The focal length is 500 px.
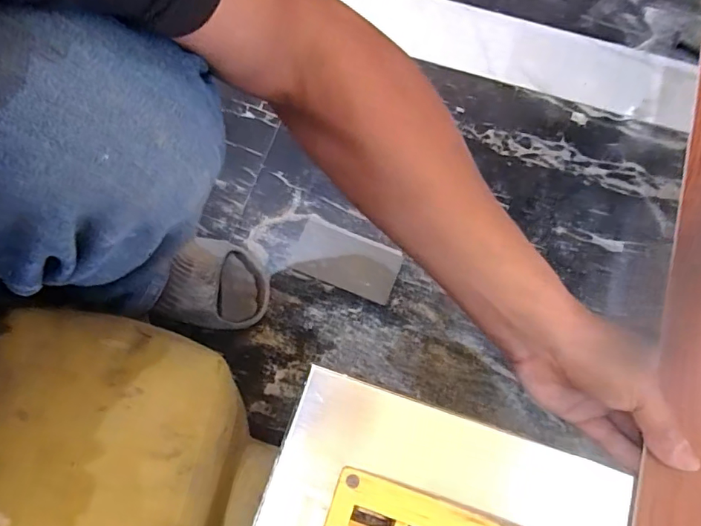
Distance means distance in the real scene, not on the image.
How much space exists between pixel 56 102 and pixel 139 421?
0.837 ft

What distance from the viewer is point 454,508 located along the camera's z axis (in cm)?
32.4

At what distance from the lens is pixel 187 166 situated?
24.6 centimetres

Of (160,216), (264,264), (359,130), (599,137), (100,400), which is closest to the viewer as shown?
(160,216)

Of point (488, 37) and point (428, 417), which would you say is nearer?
point (428, 417)

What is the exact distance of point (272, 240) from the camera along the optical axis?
0.671 m

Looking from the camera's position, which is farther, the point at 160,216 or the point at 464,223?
the point at 464,223

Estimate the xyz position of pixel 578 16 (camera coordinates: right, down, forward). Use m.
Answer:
(0.358, -0.387, 0.785)

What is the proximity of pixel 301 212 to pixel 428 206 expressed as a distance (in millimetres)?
376

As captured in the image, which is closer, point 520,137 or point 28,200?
point 28,200

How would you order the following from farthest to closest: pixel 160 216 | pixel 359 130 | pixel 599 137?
pixel 599 137 → pixel 359 130 → pixel 160 216

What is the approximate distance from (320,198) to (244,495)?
0.388 meters

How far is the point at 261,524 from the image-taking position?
32.1 centimetres

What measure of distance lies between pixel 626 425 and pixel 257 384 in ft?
1.352

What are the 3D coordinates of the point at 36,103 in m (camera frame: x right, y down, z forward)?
(-0.121, -0.061, 0.191)

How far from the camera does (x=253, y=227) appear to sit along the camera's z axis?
0.676m

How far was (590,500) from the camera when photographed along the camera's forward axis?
32.8cm

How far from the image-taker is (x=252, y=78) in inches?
11.17

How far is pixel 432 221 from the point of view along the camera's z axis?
1.089 ft

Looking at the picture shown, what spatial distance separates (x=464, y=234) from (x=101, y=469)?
0.298 m

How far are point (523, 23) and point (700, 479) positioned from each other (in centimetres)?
69.8

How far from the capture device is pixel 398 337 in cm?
63.7

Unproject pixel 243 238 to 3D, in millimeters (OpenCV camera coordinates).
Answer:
(-145, -34, 671)
